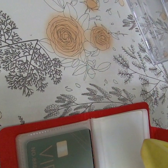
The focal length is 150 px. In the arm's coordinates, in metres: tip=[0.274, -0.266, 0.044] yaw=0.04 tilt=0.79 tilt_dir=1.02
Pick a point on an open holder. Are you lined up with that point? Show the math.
Open holder: pixel (8, 139)
Spot straight below the gripper: (54, 144)
Gap right in the picture ≈ -0.032 m
Gap up in the picture ≈ 0.005 m
Picture right, in the arm's axes = (cos(yaw), sin(yaw)) = (cos(0.04), sin(0.04)) = (0.999, 0.040)
Picture up, in the arm's axes = (-sin(yaw), cos(yaw)) = (-0.040, 0.999)
Move = gap right × picture right + gap up × picture up = -0.032 × (0.999, 0.040) + 0.005 × (-0.040, 0.999) = (-0.032, 0.004) m
Target = tip + move = (0.274, -0.266) + (-0.032, 0.004) = (0.242, -0.262) m
Distance to move = √((-0.032)² + 0.004²) = 0.032 m
Lined up (within 0.02 m)? 0.032 ≥ 0.02, so no
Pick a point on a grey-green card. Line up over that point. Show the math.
Grey-green card: pixel (61, 164)
Spot straight below the gripper: (54, 144)
Gap right in the picture ≈ 0.006 m
Gap up in the picture ≈ -0.014 m
Picture right, in the arm's axes = (cos(yaw), sin(yaw)) = (cos(0.04), sin(0.04)) = (0.999, 0.040)
Picture up, in the arm's axes = (-sin(yaw), cos(yaw)) = (-0.040, 0.999)
Move = gap right × picture right + gap up × picture up = 0.006 × (0.999, 0.040) + (-0.014) × (-0.040, 0.999) = (0.007, -0.014) m
Target = tip + move = (0.274, -0.266) + (0.007, -0.014) = (0.281, -0.280) m
Distance to move = √(0.007² + (-0.014)²) = 0.016 m
Lined up to begin with (within 0.02 m)? 0.016 < 0.02, so yes
